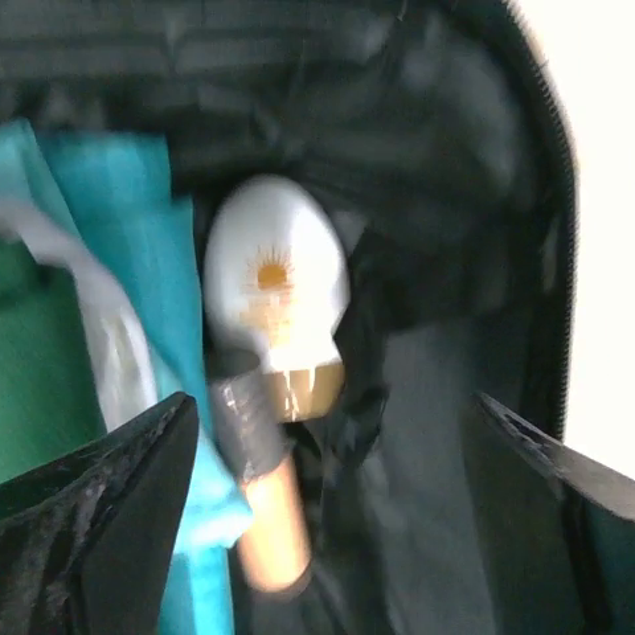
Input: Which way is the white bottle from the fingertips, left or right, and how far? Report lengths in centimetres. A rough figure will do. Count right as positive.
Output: -2
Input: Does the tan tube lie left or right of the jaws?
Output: left
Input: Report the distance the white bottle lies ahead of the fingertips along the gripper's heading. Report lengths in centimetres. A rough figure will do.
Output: 8
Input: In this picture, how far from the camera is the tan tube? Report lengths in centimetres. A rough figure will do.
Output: 24
